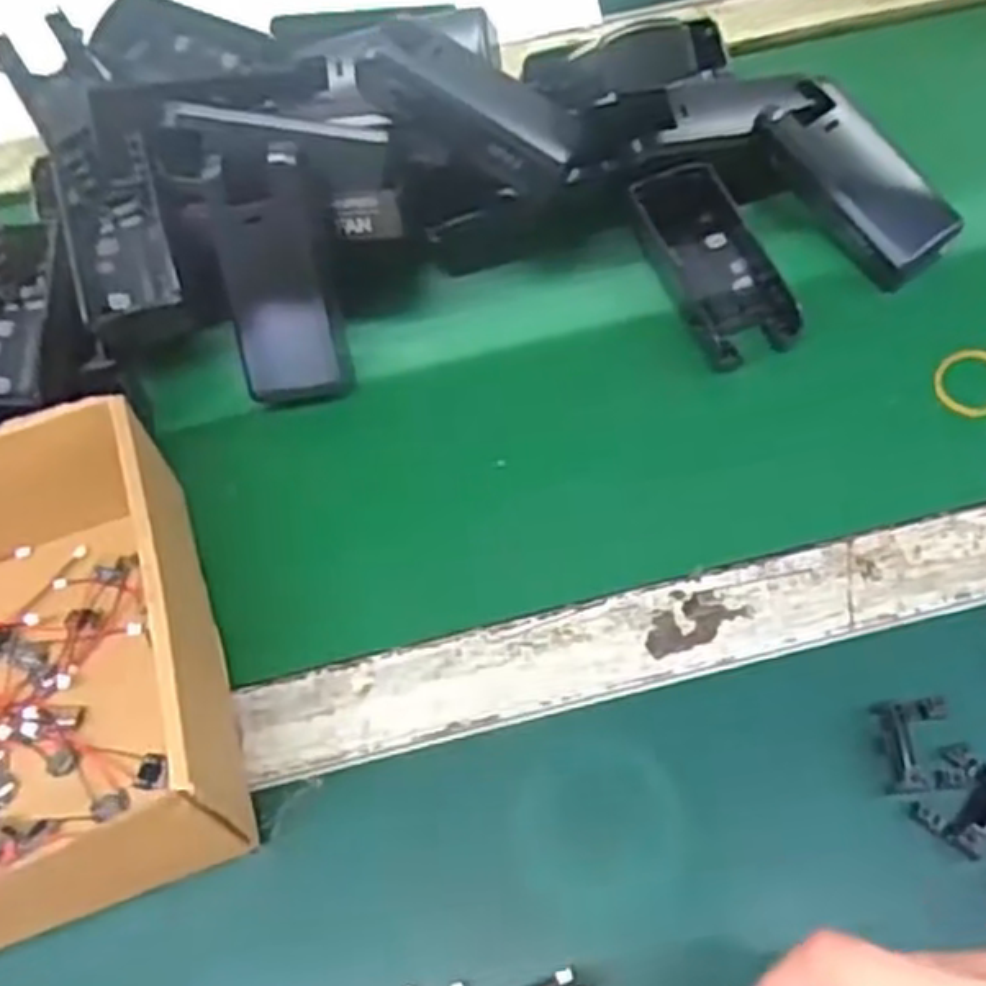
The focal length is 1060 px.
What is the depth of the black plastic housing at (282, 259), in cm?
47.0
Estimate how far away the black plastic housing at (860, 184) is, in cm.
52.1
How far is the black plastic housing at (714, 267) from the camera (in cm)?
51.1
